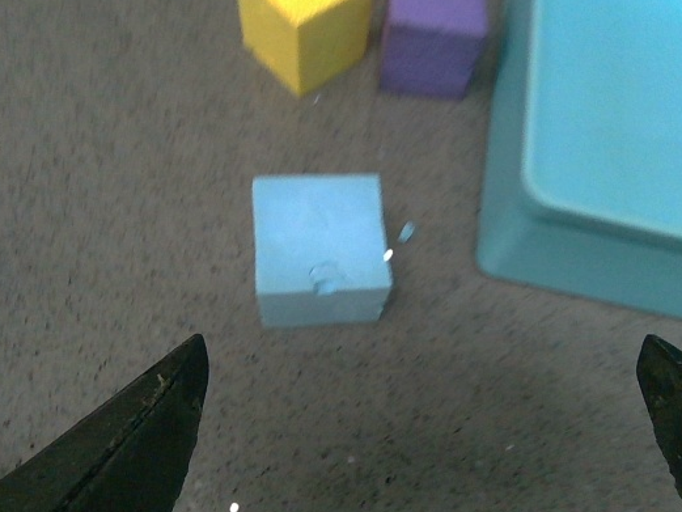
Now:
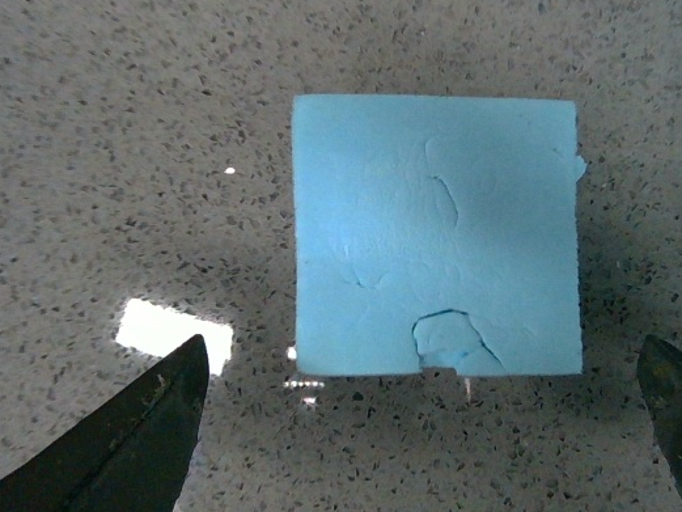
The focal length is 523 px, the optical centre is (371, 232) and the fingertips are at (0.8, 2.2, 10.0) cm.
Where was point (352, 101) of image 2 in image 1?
[279, 178]
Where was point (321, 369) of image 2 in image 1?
[268, 291]
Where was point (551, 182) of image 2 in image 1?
[370, 207]
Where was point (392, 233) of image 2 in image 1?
[299, 231]
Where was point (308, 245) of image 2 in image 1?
[260, 237]
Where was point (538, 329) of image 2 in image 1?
[367, 266]
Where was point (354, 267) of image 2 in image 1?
[282, 246]
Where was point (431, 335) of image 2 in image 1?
[319, 273]
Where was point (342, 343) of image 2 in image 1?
[277, 279]
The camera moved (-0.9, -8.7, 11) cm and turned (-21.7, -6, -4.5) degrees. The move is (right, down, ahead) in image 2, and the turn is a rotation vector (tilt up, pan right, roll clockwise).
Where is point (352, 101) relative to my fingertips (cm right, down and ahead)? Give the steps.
Same point in image 1: (279, 178)
Lens distortion: small
Without the rotation = (279, 178) rotated by (21.7, 6, 4.5) degrees = (341, -45)
Disparity in y = -45 - 101 = -146 px
Pixels from centre = -45 - 232 = -277 px
Depth = (focal length * move down - pixels from centre * move ahead) / disparity = (523 * (-8.7) - (-277) * 11) / (-146) = (-4550.1 - (-3047)) / (-146) = -1503.1 / (-146) = 10.3 cm
Right of the camera = (x - centre x) * depth / focal length = (352 - 371) * 10.3 / 523 = -0.4 cm
Down from the camera = (y - centre y) * depth / focal length = (101 - 232) * 10.3 / 523 = -2.6 cm
From the fingertips = (right, down, depth) - fingertips = (-0.4, -2.6, 10.3) - (0.8, 2.2, 10.0) = (-1.2, -4.8, 0.3) cm
If I closed now, would that point be between the fingertips? no
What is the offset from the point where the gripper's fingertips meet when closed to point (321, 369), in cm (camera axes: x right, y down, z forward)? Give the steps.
Same point in image 1: (268, 291)
Lens distortion: small
Without the rotation = (268, 291) rotated by (21.7, 6, 4.5) degrees = (326, 84)
Disparity in y = 84 - 369 = -285 px
Pixels from centre = 84 - 232 = -148 px
Depth = (focal length * move down - pixels from centre * move ahead) / disparity = (523 * (-8.7) - (-148) * 11) / (-285) = (-4550.1 - (-1628)) / (-285) = -2922.1 / (-285) = 10.3 cm
Right of the camera = (x - centre x) * depth / focal length = (321 - 371) * 10.3 / 523 = -1.0 cm
Down from the camera = (y - centre y) * depth / focal length = (369 - 232) * 10.3 / 523 = 2.7 cm
From the fingertips = (right, down, depth) - fingertips = (-1.0, 2.7, 10.3) - (0.8, 2.2, 10.0) = (-1.8, 0.5, 0.3) cm
If I closed now, would that point be between the fingertips? yes
